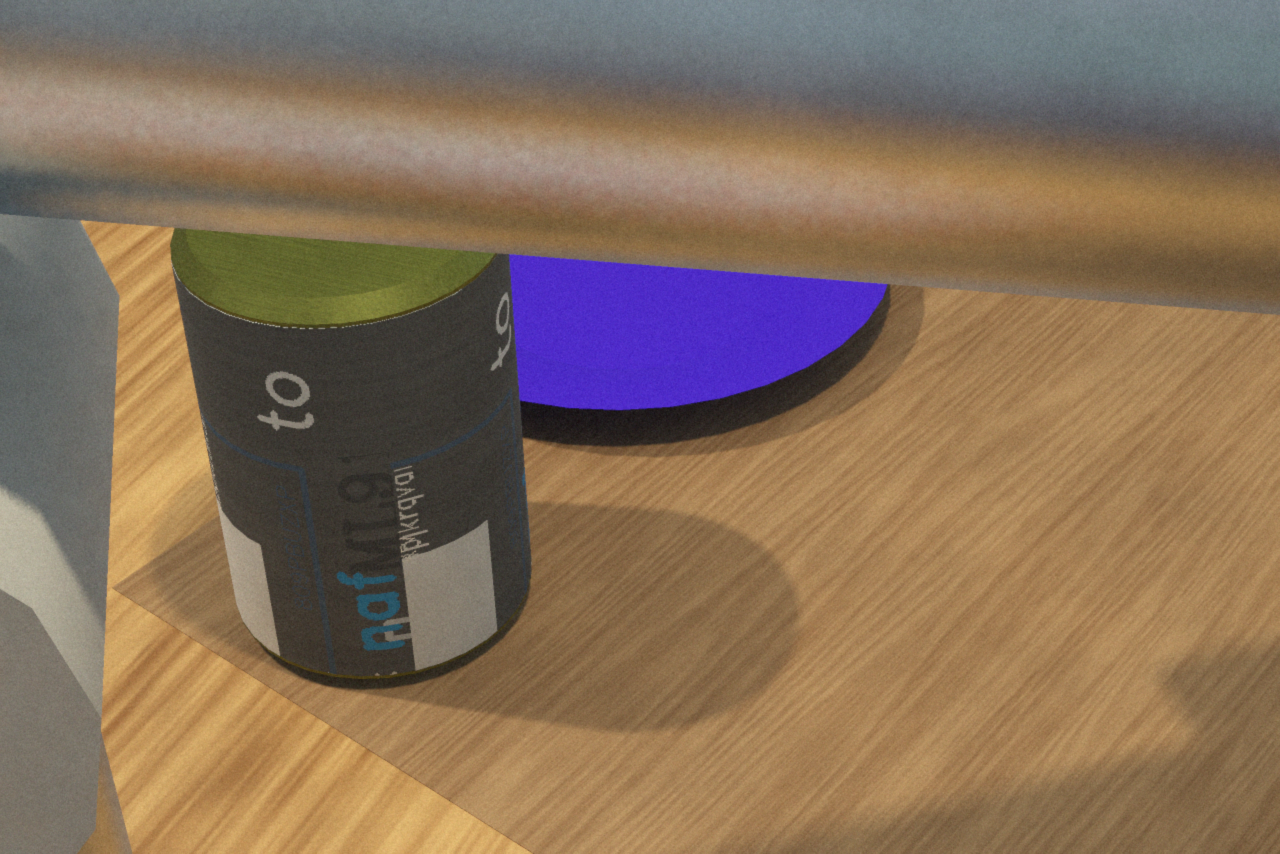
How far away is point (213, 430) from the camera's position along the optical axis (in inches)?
18.26

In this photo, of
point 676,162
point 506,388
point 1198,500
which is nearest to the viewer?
point 676,162

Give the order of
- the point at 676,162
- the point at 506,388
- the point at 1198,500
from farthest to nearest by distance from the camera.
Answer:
the point at 1198,500
the point at 506,388
the point at 676,162

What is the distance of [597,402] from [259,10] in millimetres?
330

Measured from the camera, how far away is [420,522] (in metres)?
0.47

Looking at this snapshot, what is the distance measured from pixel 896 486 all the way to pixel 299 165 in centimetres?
32.9

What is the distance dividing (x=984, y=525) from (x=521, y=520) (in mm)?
124

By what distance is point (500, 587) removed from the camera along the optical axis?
1.622 feet

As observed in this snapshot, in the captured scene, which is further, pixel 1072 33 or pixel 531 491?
pixel 531 491

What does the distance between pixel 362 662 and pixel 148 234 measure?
22.7cm

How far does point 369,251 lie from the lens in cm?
44.2

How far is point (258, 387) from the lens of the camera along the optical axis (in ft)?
1.45

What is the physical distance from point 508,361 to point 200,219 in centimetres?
21.9

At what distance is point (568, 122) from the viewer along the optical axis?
0.25 m

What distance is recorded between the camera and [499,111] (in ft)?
0.79

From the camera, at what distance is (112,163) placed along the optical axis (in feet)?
0.77

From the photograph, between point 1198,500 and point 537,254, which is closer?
point 537,254

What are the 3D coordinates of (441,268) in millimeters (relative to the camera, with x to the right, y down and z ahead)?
(-42, -34, 437)

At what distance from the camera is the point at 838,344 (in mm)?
574

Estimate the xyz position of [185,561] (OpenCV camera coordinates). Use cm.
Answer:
(-11.7, 3.5, 53.1)

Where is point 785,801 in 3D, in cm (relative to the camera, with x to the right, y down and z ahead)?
(3.3, 8.4, 46.1)

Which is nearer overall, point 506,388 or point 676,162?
point 676,162

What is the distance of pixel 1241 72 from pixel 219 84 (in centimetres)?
13.5
